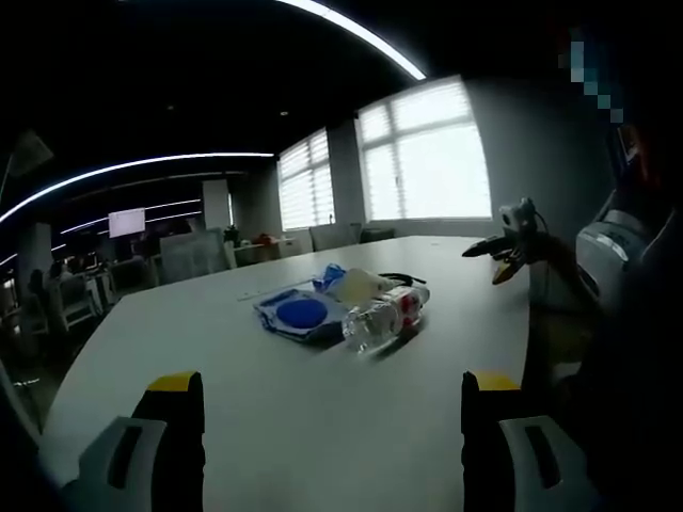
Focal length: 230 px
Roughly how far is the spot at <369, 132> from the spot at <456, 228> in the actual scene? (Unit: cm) approx. 190.1cm
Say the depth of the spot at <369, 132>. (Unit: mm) approx. 2886mm
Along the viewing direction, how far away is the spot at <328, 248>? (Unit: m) approx. 1.930m
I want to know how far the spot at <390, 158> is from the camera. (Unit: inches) approx. 108.3in
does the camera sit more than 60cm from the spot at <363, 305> no
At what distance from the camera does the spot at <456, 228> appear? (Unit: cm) approx. 225.1cm
